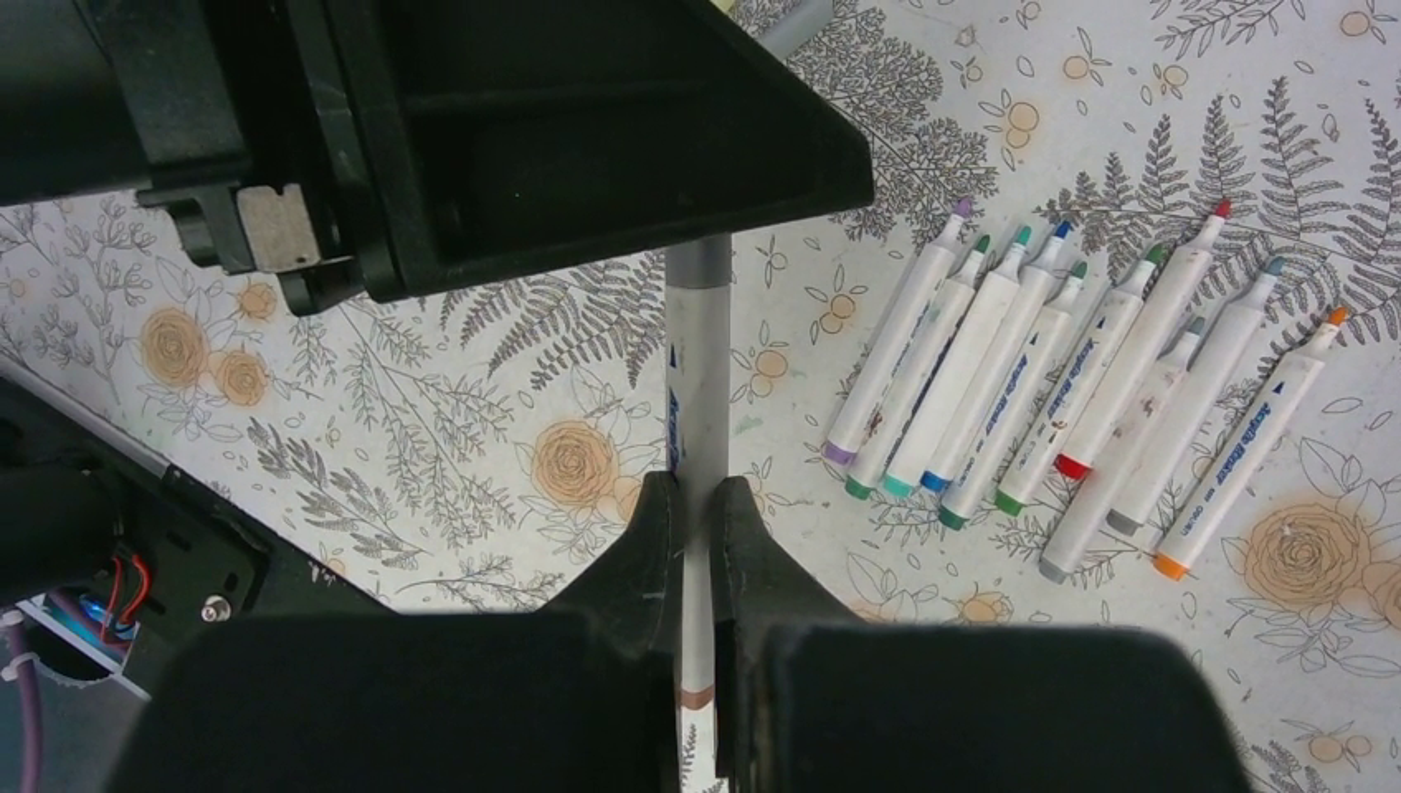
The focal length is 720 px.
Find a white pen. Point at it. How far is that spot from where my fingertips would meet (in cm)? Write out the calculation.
Where the fingertips would meet: pixel (703, 493), depth ≈ 14.9 cm
White pen: pixel (1243, 455), depth ≈ 25.6 cm
Forward = object depth - fingertip depth = 25.6 - 14.9 = 10.7 cm
Right of the fingertips ≈ 19.5 cm
Down from the fingertips ≈ 0.0 cm
Straight-line distance = √(forward² + right² + down²) = √(10.7² + 19.5² + 0.0²) = 22.2 cm
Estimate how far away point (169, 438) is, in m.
0.36
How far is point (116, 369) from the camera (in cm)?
35.7
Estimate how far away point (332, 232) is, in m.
0.09
